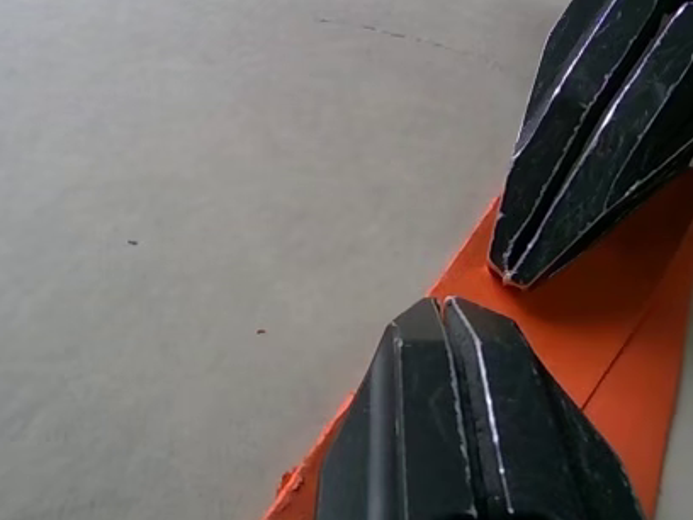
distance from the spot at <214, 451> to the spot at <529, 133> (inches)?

2.7 inches

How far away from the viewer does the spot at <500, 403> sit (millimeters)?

66 millimeters

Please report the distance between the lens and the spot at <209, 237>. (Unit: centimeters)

11.3 centimeters

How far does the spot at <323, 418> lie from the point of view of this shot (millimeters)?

94 millimeters

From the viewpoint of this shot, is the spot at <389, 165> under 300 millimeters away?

yes

